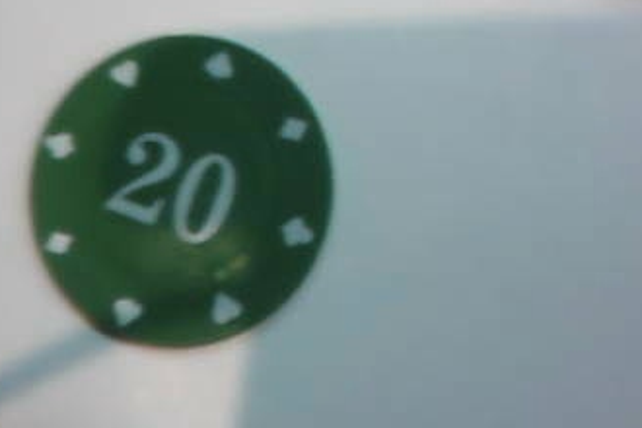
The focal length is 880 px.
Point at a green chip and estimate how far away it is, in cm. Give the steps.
Pixel: (181, 170)
Endpoints: (180, 37), (180, 345)
Size in pixels = 345 - 37 = 308 px
Physical size ≈ 3.9 cm
Distance from the camera = focal length × physical size / size in pixels = 880 × 3.9 / 308 = 11.1 cm
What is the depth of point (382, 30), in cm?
10.9
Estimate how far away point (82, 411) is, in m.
0.110
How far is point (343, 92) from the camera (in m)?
0.109
